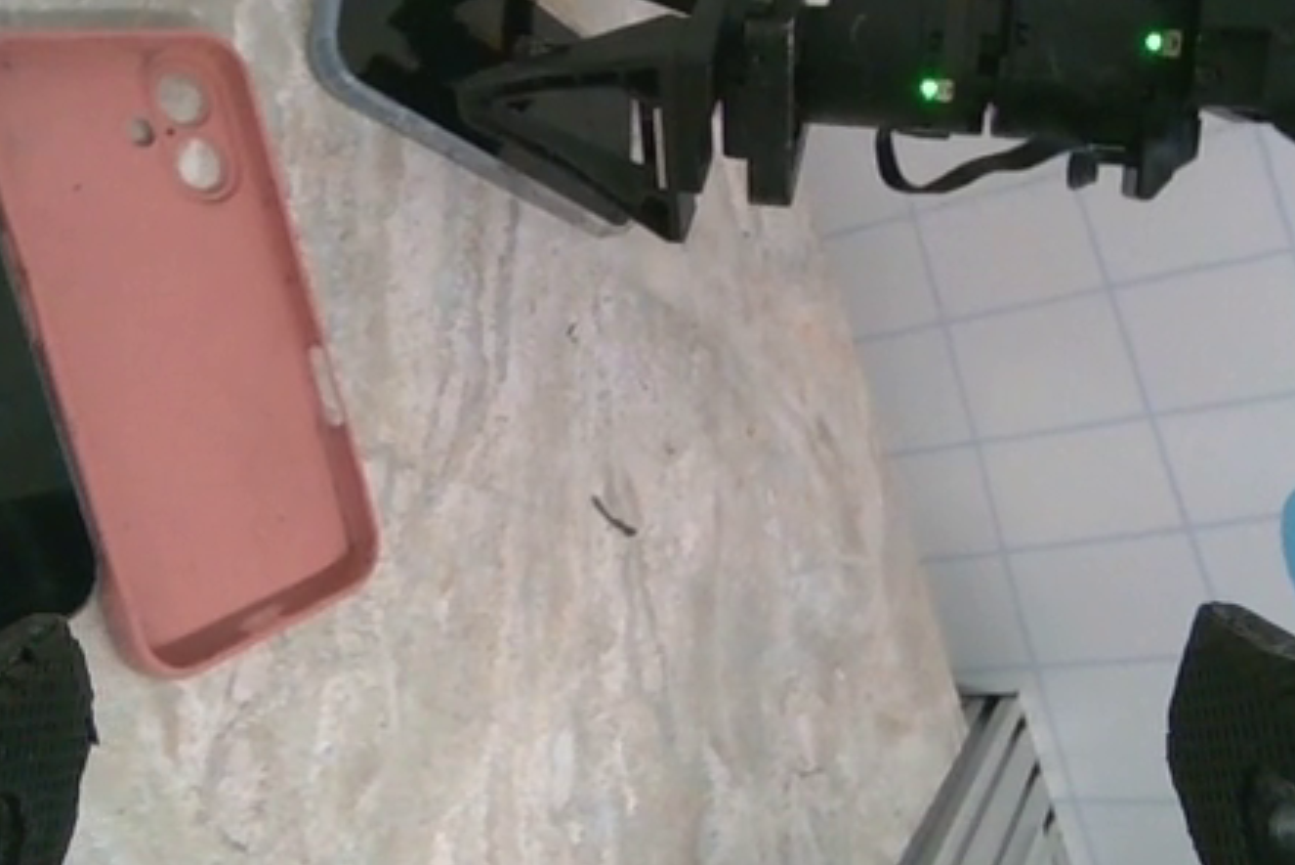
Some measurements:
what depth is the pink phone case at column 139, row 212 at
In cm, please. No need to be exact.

28 cm, roughly.

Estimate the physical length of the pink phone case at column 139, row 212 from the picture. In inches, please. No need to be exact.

6 in or so.

